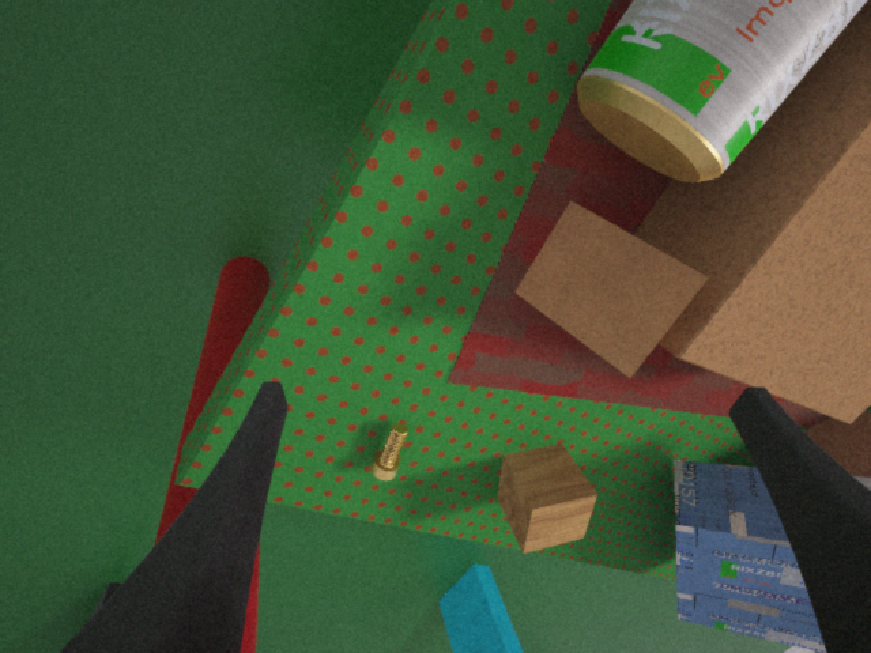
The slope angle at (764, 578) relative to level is 37 degrees.
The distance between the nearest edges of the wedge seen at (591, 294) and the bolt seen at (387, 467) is 3.1 inches.
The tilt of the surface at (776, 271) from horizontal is 0 degrees.
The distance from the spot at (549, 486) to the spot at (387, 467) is 3.3 inches.
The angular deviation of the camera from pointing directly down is 35 degrees.
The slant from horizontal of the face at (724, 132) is 4 degrees.
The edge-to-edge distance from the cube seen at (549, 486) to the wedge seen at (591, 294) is 3.5 inches.
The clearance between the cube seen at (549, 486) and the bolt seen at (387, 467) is 2.4 inches.
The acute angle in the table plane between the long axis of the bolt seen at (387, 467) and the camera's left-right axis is 69 degrees.
